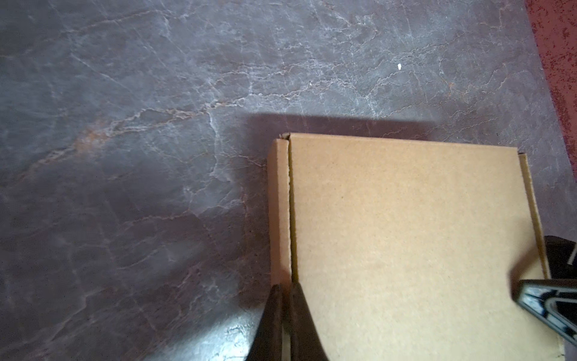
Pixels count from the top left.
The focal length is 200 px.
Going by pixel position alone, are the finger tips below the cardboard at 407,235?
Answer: Yes.
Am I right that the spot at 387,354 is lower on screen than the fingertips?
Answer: Yes.
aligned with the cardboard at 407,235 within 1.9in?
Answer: No.
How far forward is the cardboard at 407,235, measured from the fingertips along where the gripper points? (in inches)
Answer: Approximately 1.2in.
